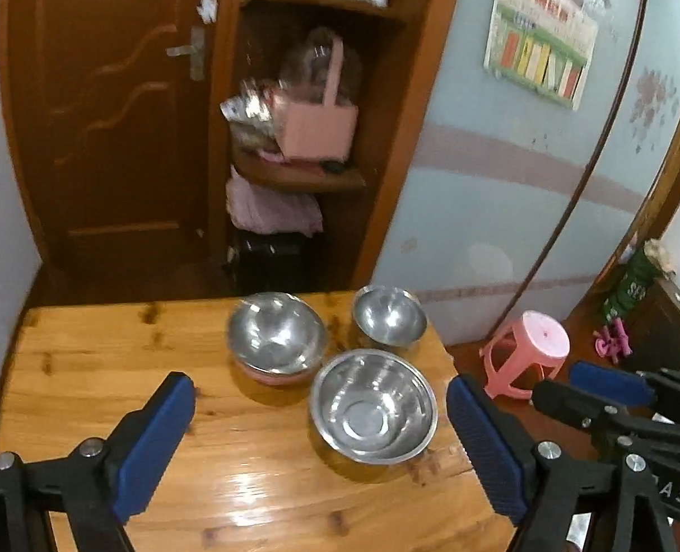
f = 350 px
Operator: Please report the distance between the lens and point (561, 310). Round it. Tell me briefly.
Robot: Depth: 166 centimetres.
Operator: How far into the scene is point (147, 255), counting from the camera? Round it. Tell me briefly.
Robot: Roughly 139 centimetres from the viewpoint.
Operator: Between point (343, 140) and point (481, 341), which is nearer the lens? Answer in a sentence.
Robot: That's point (343, 140).
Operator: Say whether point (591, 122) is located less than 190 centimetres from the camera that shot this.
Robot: yes
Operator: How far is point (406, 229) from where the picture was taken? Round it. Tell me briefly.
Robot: Approximately 88 centimetres.
